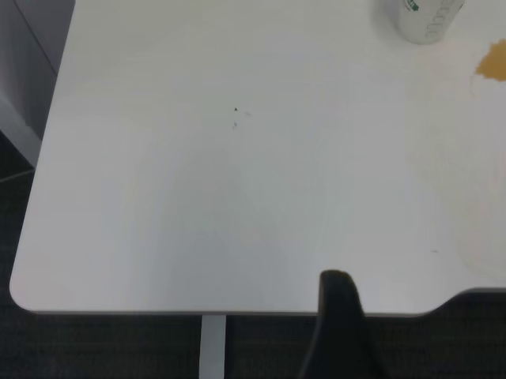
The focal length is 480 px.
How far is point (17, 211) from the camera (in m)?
1.44
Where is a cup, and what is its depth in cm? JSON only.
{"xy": [422, 20], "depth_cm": 56.9}
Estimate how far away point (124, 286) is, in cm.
48.5
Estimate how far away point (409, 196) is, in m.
0.52
